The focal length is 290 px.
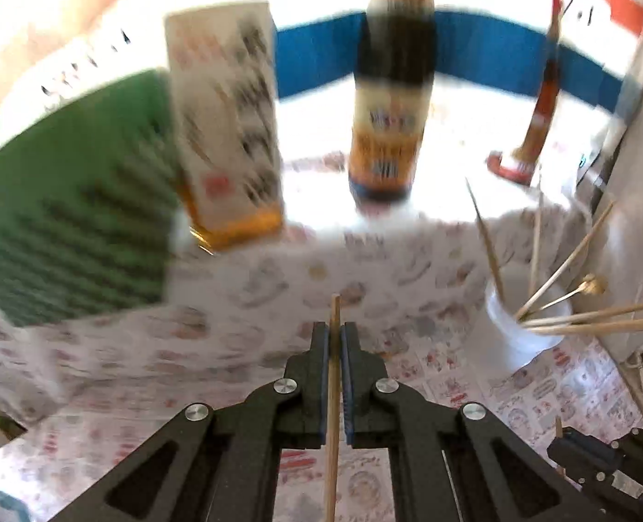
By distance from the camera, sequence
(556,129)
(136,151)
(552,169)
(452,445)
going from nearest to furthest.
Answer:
(452,445)
(136,151)
(556,129)
(552,169)

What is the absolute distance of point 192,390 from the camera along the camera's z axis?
0.26 meters

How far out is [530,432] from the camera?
0.662ft

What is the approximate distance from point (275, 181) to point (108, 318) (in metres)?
0.17

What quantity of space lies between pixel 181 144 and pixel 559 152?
43.2 cm

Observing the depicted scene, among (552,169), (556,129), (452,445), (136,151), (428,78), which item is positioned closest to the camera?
(452,445)

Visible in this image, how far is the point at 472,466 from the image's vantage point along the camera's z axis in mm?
50

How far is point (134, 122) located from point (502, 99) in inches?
9.55

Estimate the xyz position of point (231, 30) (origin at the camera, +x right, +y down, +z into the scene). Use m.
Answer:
(-0.046, -0.115, 0.102)

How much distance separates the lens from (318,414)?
0.08 m

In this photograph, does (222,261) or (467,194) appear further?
(467,194)

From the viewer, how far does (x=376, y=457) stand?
8.34 inches

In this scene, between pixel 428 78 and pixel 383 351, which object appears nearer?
pixel 428 78

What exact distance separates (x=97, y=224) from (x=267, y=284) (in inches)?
5.06

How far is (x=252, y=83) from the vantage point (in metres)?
0.13

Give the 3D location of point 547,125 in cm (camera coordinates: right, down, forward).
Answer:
(24.9, -14.9, 21.3)

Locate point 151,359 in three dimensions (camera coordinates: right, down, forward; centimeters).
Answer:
(-16.9, 9.7, 23.4)

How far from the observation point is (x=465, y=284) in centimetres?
29.5

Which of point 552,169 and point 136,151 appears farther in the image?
point 552,169

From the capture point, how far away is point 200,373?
27.4 cm

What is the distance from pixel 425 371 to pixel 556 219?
0.813 ft

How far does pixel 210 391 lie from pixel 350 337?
0.22 metres

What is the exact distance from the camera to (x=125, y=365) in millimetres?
234
